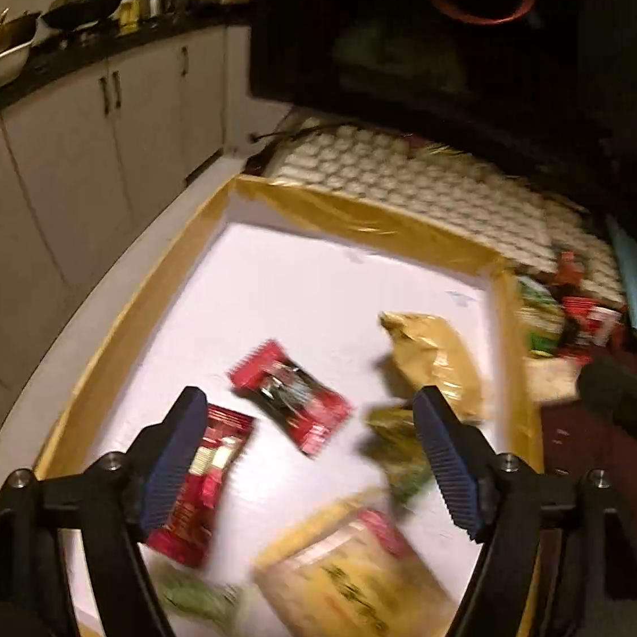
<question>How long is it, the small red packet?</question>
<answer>0.063 m</answer>
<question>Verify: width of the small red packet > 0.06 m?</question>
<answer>No</answer>
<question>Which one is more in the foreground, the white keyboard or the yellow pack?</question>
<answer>The yellow pack</answer>
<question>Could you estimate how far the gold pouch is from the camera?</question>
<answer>0.187 m</answer>
